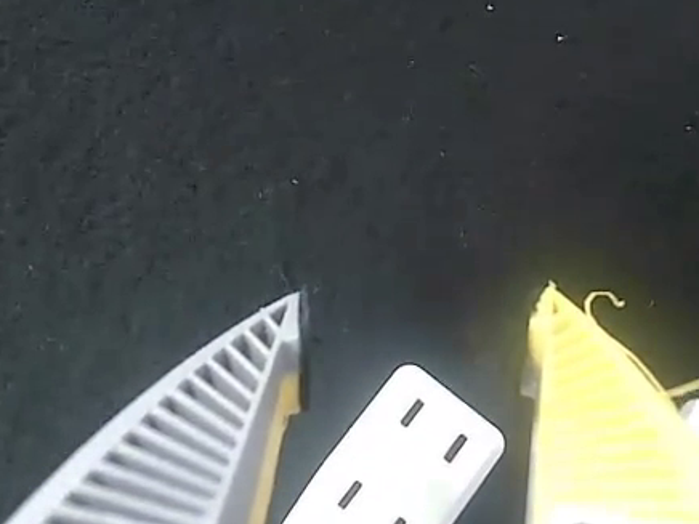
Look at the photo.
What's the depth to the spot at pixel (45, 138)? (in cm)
21.2cm.
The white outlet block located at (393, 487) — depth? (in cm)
16.0cm.
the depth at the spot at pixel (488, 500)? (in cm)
17.6cm.
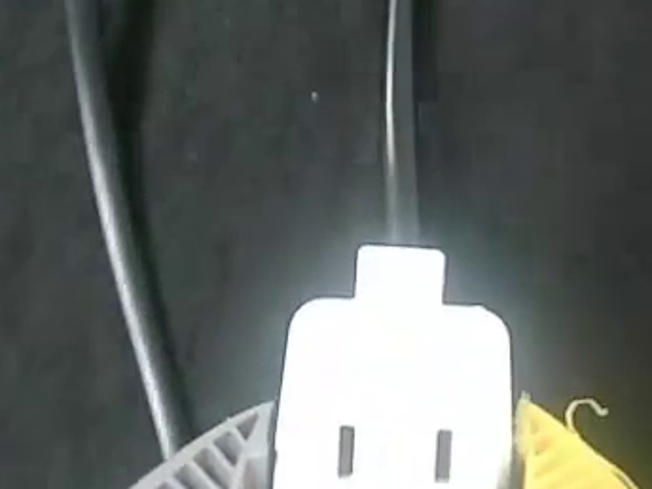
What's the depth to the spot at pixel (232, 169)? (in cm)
14.8cm.
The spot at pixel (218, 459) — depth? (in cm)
11.1cm.
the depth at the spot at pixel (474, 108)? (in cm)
13.9cm.
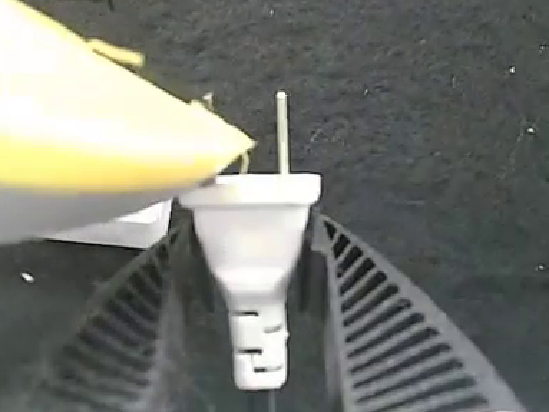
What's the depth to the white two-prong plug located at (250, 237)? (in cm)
11.9cm.
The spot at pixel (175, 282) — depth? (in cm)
11.0cm.
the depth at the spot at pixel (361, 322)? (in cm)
10.0cm.
